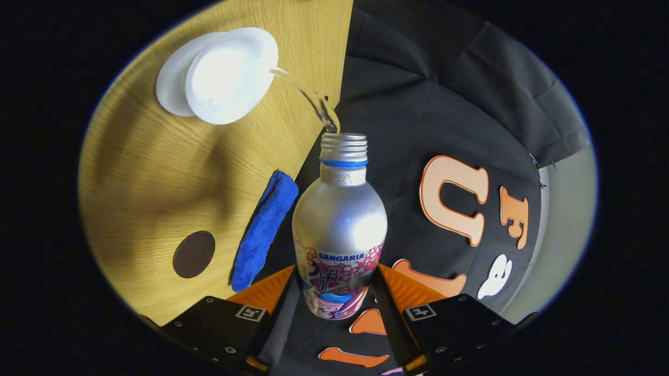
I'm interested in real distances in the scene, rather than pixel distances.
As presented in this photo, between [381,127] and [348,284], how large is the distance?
0.46 m

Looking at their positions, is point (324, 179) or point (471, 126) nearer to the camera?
point (324, 179)

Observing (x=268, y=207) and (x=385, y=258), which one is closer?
(x=268, y=207)

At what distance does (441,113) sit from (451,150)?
0.15 metres

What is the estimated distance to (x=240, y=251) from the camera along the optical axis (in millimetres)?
160

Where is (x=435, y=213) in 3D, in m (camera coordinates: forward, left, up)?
(0.439, -0.291, -0.084)

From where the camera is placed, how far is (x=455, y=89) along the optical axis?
1.510 ft

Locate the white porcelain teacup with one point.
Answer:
(229, 76)

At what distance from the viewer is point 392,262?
0.41 metres

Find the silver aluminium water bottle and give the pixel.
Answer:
[339,228]

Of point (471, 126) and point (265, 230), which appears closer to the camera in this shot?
point (265, 230)

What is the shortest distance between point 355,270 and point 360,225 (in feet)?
0.12

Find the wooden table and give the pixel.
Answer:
(163, 179)

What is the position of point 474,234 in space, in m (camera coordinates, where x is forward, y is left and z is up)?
(0.413, -0.455, -0.170)

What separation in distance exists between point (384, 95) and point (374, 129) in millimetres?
137

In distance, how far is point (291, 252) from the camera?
45.3 centimetres

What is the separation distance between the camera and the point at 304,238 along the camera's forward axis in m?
0.09

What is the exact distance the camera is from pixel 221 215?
12.1cm

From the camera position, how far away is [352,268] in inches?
3.67

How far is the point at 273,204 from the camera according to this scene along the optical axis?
20.0cm
